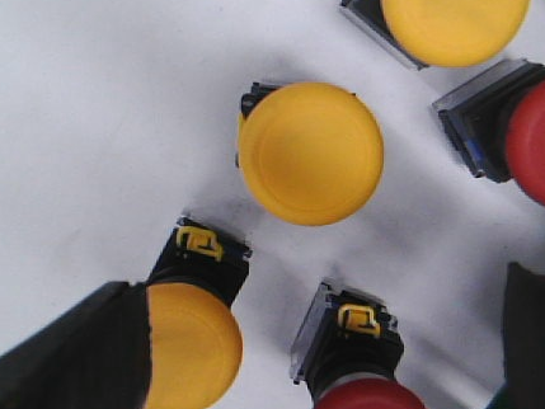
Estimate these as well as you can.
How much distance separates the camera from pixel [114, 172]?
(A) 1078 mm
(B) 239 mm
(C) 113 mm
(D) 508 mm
(B)

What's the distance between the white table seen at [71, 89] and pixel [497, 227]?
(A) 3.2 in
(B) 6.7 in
(B)

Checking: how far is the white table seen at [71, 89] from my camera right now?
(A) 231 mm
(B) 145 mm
(A)

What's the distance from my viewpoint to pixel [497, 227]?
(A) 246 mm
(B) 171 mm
(A)

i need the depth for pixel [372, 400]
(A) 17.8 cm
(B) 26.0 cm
(A)

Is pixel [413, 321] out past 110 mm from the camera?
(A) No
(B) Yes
(B)

